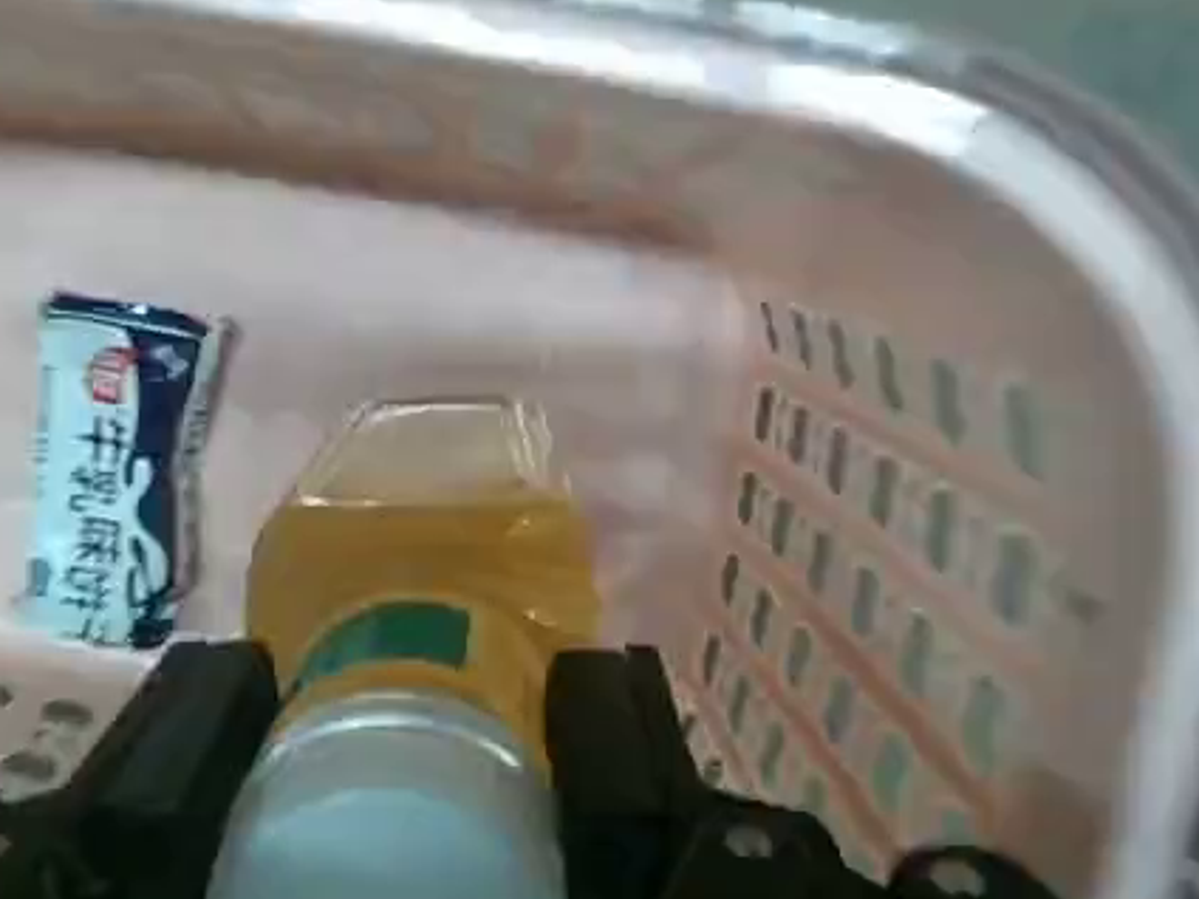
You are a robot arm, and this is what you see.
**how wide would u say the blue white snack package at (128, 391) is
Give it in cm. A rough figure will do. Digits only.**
4

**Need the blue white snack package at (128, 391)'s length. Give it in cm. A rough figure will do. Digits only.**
9

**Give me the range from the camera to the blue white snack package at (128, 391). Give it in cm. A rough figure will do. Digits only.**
28

